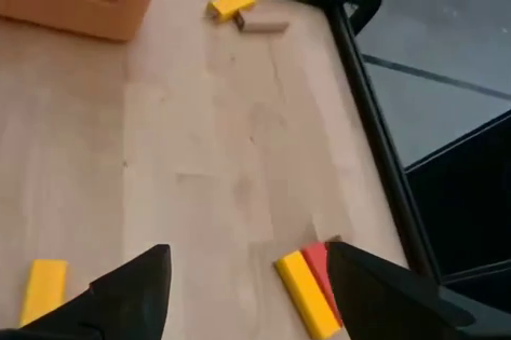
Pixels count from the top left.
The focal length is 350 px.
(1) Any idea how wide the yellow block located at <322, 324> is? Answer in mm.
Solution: 26 millimeters
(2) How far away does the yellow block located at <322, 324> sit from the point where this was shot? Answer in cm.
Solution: 29.4 centimeters
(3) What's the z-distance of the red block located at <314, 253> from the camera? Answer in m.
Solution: 0.321 meters
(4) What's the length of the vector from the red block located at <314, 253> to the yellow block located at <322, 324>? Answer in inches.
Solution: 2.5 inches
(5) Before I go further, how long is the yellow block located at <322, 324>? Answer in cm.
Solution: 7.5 centimeters
